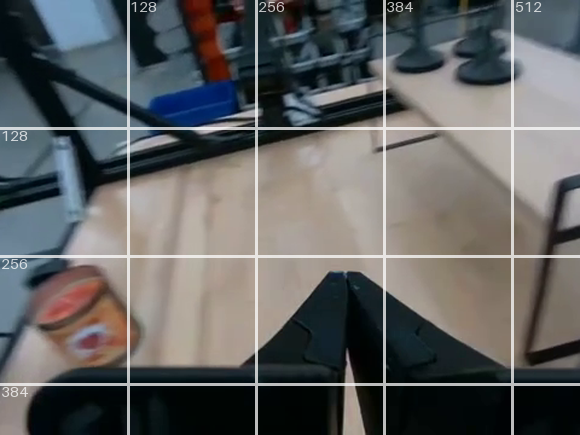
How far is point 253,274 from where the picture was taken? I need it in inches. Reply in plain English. Looks like 18.9 inches.
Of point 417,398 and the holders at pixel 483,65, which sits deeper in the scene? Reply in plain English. It would be the holders at pixel 483,65.
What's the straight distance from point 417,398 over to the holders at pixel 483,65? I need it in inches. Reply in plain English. The distance is about 18.7 inches.
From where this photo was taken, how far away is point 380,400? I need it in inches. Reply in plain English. Roughly 2.7 inches.
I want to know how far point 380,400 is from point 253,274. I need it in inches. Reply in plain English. Around 16.4 inches, point to point.
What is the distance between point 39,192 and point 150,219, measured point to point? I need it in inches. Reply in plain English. Close to 11.5 inches.
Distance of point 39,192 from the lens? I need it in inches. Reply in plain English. It's about 29.8 inches away.
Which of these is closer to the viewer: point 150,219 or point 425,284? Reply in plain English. It's point 425,284.
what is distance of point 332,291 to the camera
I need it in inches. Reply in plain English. It's roughly 3.5 inches from the lens.
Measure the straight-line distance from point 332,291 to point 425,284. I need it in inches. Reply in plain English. Around 14.0 inches, point to point.
